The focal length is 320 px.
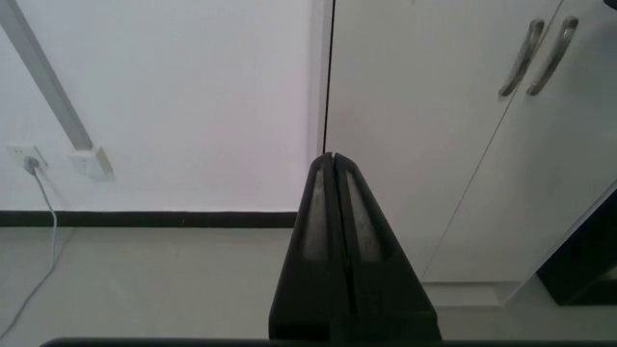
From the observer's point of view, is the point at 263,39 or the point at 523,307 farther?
the point at 523,307

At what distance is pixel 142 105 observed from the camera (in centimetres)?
58.7

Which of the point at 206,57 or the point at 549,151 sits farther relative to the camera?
the point at 206,57

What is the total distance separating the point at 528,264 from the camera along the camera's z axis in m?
0.57

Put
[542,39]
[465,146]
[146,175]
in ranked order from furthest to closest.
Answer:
1. [146,175]
2. [465,146]
3. [542,39]

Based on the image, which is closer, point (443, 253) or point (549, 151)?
point (549, 151)

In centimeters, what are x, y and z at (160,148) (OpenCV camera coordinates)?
(-29.9, -6.0, 64.8)

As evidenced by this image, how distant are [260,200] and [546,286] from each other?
2.333 ft

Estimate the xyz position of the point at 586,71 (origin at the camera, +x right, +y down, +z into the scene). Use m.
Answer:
(0.316, -0.119, 0.344)

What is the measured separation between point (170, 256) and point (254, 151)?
1.086ft

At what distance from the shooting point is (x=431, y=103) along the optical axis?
35.7 cm

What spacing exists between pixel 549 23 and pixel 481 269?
44.0 centimetres

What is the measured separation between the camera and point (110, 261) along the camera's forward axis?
0.72 meters

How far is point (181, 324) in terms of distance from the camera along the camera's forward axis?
640 mm

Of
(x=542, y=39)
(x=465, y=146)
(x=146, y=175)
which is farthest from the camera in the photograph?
(x=146, y=175)

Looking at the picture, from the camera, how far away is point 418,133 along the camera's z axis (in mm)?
383

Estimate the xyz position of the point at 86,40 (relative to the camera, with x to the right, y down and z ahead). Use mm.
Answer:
(-362, -227, 515)

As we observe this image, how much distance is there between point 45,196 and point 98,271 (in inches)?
8.27

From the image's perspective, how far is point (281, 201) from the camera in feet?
2.48

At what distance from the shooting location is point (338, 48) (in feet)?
1.01

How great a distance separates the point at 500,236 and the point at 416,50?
1.207 feet

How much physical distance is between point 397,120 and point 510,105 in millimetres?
134

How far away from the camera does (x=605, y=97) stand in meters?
0.37
